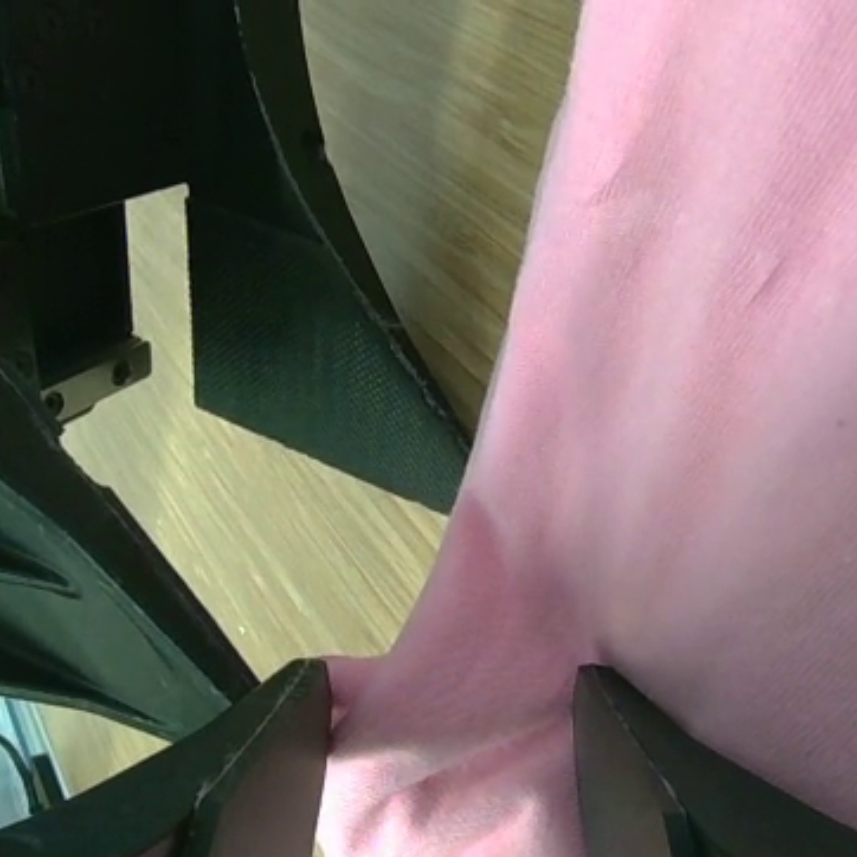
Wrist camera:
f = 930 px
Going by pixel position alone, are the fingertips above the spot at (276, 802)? yes
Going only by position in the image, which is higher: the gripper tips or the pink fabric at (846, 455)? the pink fabric at (846, 455)
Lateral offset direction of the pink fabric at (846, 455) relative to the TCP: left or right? right
